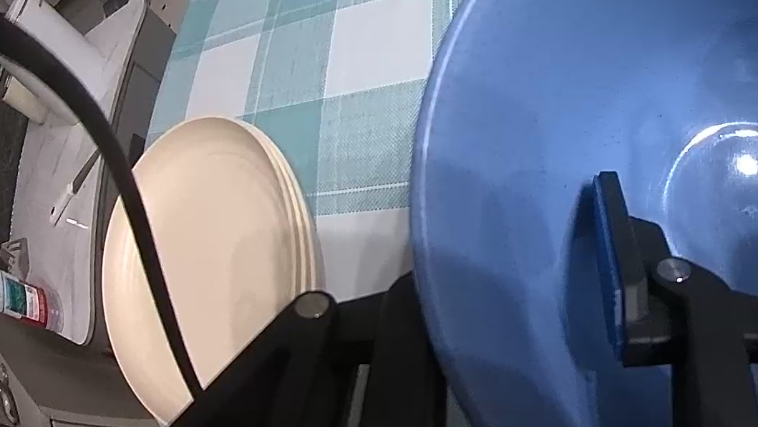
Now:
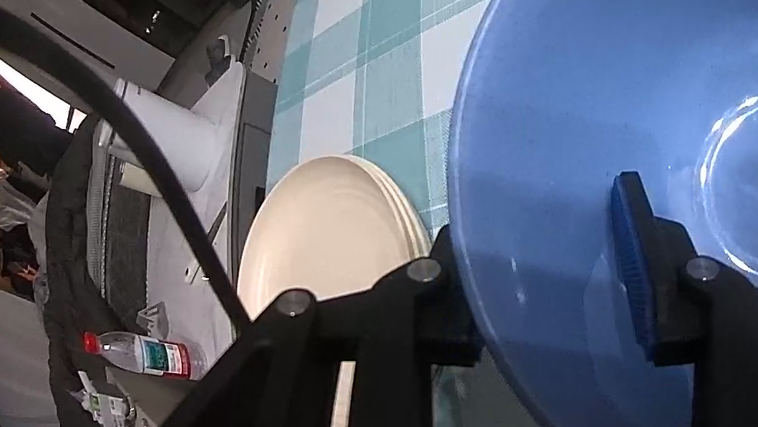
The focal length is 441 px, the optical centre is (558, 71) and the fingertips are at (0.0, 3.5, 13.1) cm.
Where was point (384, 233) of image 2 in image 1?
[265, 213]
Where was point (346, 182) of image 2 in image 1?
[234, 149]
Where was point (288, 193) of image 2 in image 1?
[170, 149]
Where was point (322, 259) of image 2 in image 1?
[196, 229]
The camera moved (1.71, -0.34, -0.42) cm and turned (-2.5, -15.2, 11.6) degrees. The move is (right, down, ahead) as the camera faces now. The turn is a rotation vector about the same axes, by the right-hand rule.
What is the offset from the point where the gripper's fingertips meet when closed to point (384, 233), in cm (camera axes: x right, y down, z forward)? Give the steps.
Same point in image 1: (265, 213)
Lens distortion: too large to triangulate
Estimated depth ≈ 24.0 cm
Right of the camera ≈ -10.6 cm
Down from the camera ≈ 9.8 cm
Offset = (right, down, depth) − fingertips = (-10.6, 9.8, 24.0) − (0.0, 3.5, 13.1) = (-10.6, 6.3, 10.9) cm
Would closing now pinch that exact spot? no
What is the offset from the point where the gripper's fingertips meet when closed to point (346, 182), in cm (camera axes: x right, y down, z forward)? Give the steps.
Same point in image 1: (234, 149)
Lens distortion: too large to triangulate
Estimated depth ≈ 25.9 cm
Right of the camera ≈ -13.9 cm
Down from the camera ≈ 7.2 cm
Offset = (right, down, depth) − fingertips = (-13.9, 7.2, 25.9) − (0.0, 3.5, 13.1) = (-13.9, 3.7, 12.8) cm
Would closing now pinch that exact spot? no
